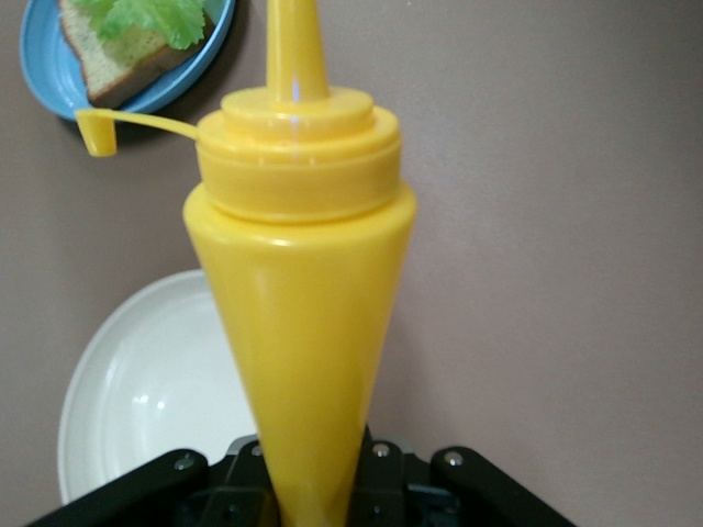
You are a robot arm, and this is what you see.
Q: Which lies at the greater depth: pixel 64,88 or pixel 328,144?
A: Pixel 64,88
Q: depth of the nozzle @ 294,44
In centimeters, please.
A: 6.3 centimetres
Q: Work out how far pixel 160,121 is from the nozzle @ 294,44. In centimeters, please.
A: 31.3 centimetres
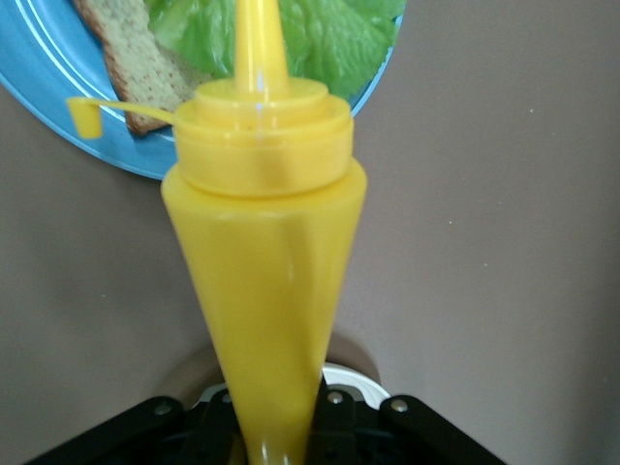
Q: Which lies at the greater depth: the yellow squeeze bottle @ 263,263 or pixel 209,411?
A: Pixel 209,411
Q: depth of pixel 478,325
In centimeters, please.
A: 32.3 centimetres
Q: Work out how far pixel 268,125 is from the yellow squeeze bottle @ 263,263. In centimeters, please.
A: 2.8 centimetres
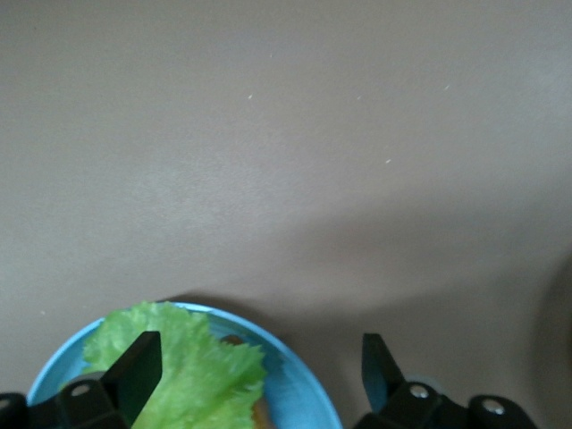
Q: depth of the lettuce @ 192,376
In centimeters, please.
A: 18.2 centimetres
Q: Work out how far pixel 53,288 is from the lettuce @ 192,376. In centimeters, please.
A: 12.5 centimetres
